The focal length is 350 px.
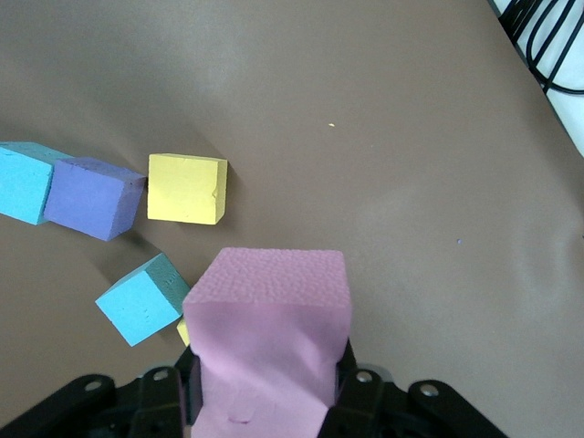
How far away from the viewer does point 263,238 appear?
394 mm

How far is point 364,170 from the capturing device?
0.383 metres

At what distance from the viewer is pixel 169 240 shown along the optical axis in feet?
1.278

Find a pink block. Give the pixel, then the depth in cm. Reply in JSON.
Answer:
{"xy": [270, 316], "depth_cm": 12.0}

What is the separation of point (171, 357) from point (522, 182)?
45.3cm

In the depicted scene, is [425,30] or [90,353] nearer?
[425,30]

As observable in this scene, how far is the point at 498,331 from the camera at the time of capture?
16.97 inches

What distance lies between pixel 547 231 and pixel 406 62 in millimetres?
254

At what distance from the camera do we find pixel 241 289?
0.129 m

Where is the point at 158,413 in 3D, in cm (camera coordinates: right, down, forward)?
(-3.4, 4.8, 8.8)

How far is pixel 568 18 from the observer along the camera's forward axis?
35.2 cm

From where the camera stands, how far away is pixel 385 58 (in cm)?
36.0

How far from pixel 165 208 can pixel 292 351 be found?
0.238 meters

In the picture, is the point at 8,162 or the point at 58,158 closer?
the point at 8,162

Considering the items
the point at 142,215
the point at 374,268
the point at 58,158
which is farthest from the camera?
the point at 374,268

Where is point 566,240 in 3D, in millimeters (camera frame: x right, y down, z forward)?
(317, 20, 409)

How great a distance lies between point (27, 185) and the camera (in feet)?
1.022

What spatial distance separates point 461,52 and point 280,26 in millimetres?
187
